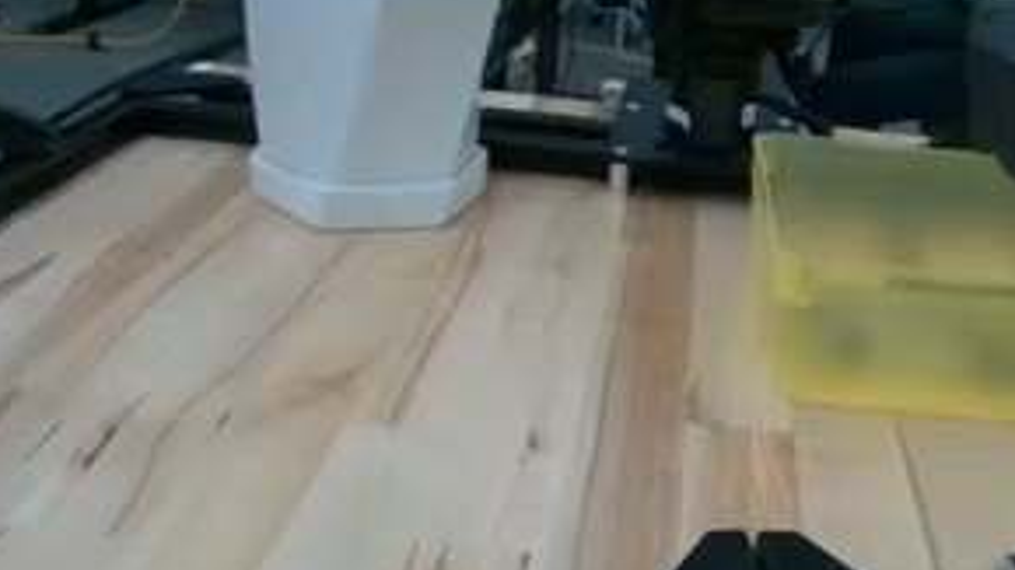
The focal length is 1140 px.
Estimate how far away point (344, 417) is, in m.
0.44
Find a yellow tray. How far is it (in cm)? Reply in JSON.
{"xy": [939, 340], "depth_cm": 47.7}
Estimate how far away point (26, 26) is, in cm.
401.5
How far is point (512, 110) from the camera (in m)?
0.78
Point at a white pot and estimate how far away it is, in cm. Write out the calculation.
Pixel: (369, 40)
Edges: (253, 78), (481, 78)
Size in pixels = 481 - 253 = 228 px
Actual size: about 11.9 cm
Depth = focal length * actual size / size in pixels = 1140 * 11.9 / 228 = 59.5 cm
